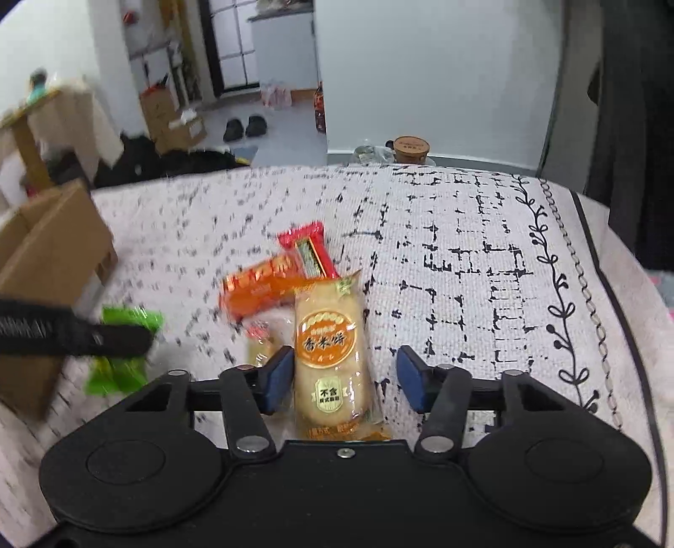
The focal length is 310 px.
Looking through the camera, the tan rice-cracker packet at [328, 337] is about 13.3 cm away.
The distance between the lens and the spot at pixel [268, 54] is 193.7 cm.
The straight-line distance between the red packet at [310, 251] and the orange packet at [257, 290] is 4.7 cm.
